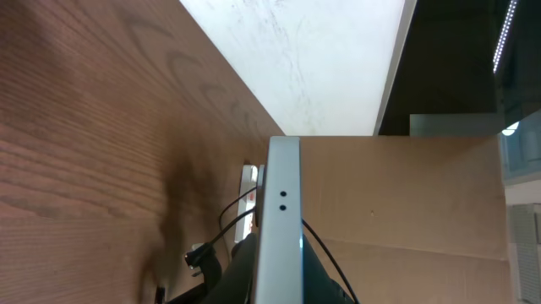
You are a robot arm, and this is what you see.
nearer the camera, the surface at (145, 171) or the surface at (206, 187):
the surface at (145, 171)
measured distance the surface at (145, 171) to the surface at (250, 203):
366 mm
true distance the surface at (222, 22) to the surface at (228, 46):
79 mm
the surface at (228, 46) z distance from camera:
580 mm
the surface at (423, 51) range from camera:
579 mm
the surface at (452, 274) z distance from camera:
891 mm
